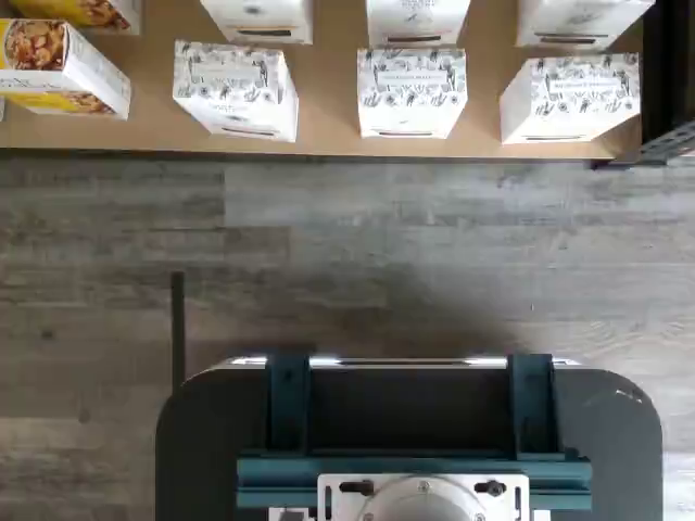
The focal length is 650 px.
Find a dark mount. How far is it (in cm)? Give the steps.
Pixel: (413, 434)
Opposite edges: (155, 434), (660, 434)
Span in the image = 660 - 155 = 505 px
Physical span ~ 49.8 cm
Depth = focal length * physical span / span in the image = 650 * 49.8 / 505 = 64.1 cm
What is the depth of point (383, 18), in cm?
80.7
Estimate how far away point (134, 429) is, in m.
0.997
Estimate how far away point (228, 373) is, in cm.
65.7
